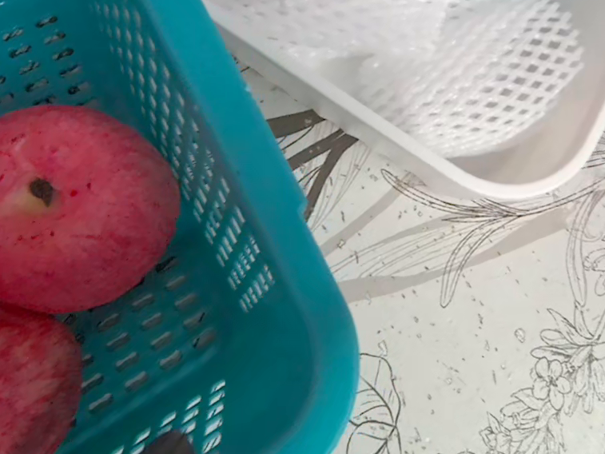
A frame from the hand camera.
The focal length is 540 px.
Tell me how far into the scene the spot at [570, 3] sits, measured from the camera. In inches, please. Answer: ~9.9 inches
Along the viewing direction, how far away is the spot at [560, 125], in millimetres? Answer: ~230 millimetres
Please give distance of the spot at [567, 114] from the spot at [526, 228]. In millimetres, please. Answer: ~65 millimetres
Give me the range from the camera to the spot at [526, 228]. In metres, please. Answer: ~0.271 metres
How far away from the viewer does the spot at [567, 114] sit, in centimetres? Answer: ~23.0 centimetres
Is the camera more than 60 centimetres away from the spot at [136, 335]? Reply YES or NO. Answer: NO
